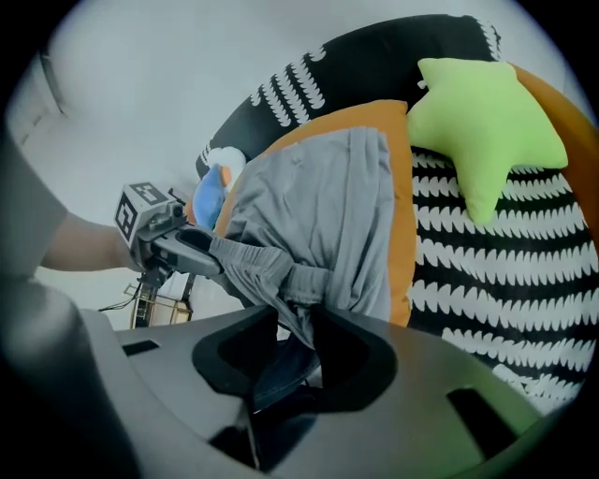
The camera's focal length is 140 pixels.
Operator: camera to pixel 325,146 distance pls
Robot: 13.0 cm
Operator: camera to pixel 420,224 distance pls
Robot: 17.6 cm
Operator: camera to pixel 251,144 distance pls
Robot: 54.8 cm
